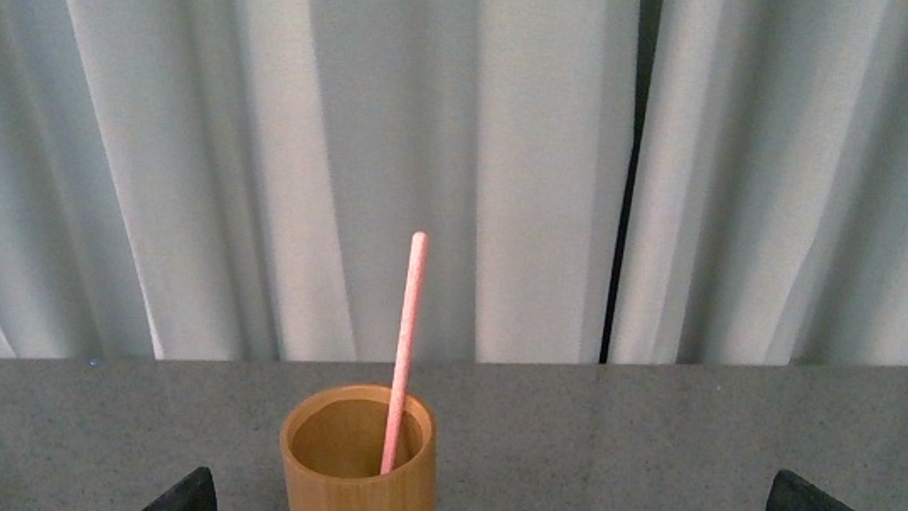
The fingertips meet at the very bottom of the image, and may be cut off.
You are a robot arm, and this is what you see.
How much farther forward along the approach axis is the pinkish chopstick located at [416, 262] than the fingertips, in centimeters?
25.6
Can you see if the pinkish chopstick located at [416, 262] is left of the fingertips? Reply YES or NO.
YES.
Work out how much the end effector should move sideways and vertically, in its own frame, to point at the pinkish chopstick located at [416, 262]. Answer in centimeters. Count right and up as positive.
[-1.3, -7.6]
